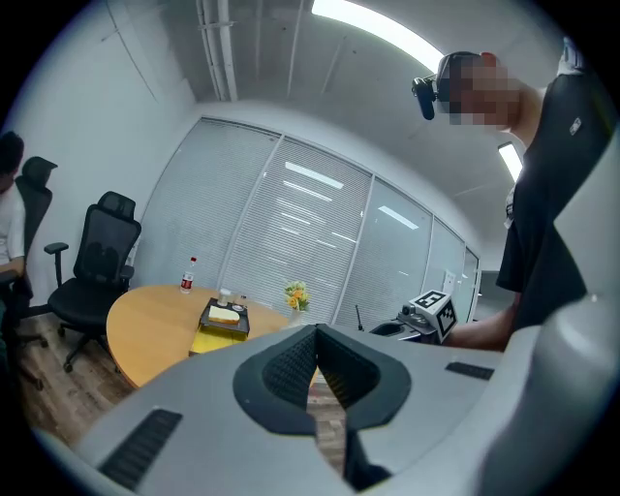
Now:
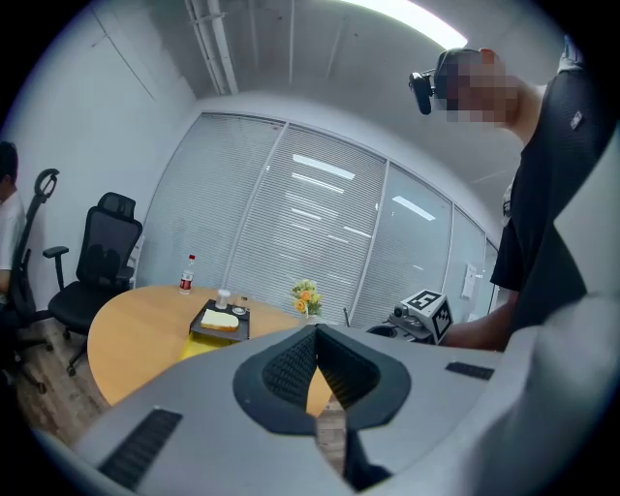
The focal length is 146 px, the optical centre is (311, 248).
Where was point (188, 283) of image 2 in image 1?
[189, 283]
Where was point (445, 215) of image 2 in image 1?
[425, 225]
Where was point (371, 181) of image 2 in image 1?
[356, 192]
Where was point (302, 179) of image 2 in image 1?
[293, 187]
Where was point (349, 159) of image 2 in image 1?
[338, 171]
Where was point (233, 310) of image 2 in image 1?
[233, 307]
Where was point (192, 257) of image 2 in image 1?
[193, 259]
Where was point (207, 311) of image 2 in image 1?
[212, 307]
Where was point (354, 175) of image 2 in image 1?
[342, 185]
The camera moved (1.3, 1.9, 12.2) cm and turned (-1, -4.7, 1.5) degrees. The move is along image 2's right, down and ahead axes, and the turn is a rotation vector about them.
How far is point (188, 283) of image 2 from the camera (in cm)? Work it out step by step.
In image 1: (189, 283)
Lens distortion: too large to triangulate
Depth ~ 66.7 cm
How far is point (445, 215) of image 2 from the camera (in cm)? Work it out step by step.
In image 1: (425, 225)
Lens distortion: too large to triangulate
Depth ~ 140.0 cm
